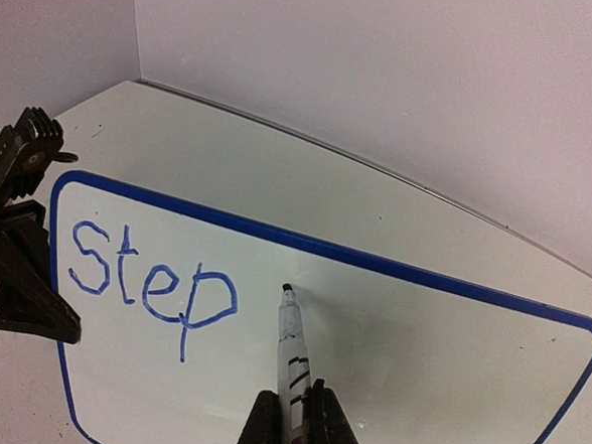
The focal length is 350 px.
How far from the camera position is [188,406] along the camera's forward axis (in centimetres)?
16.3

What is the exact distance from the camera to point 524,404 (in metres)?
0.127

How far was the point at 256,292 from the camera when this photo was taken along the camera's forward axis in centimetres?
14.1

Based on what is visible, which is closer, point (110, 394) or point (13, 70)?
point (110, 394)

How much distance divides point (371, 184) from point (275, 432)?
0.453 m

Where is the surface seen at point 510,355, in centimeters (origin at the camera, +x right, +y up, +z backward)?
(9.5, -5.8, -12.5)

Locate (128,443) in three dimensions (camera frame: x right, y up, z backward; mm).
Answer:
(-114, -150, -184)

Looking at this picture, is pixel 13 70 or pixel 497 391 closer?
pixel 497 391

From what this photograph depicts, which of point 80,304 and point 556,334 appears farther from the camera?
point 80,304

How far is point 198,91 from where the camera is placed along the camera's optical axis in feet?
2.249

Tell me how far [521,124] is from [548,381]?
394 mm

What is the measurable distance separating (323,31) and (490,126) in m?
0.283

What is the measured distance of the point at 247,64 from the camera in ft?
1.918

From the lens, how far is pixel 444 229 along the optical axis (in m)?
0.449

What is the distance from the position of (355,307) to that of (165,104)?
0.619 m

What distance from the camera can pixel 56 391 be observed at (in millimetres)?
239

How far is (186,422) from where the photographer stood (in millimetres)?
166
